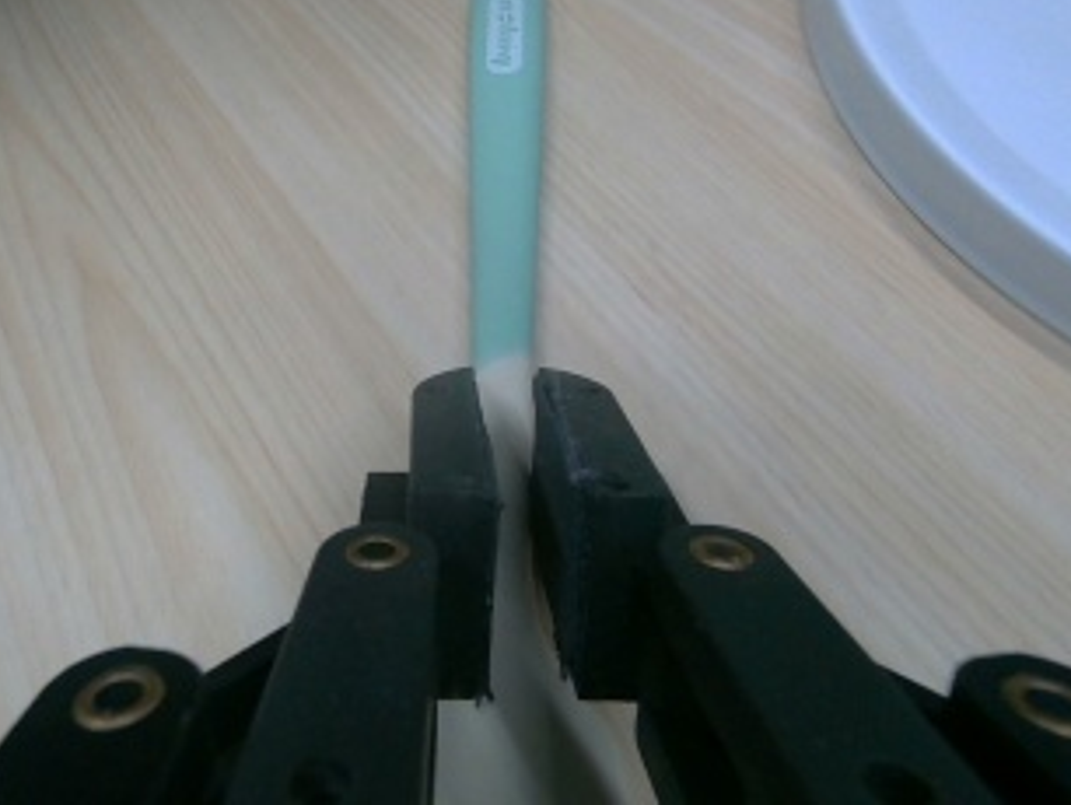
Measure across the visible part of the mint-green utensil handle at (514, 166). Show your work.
Real size: about 1.3 cm
Opposite edges: (470, 166), (540, 166)
Size in pixels = 540 - 470 = 70 px
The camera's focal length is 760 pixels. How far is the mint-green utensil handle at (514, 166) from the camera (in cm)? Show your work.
Distance from the camera = focal length * real size / size in pixels = 760 * 1.3 / 70 = 14.1 cm
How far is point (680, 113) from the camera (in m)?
0.147
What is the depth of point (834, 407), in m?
0.116
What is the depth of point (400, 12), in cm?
16.8
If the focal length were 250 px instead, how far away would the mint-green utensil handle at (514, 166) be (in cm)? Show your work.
Distance from the camera = focal length * real size / size in pixels = 250 * 1.3 / 70 = 4.6 cm
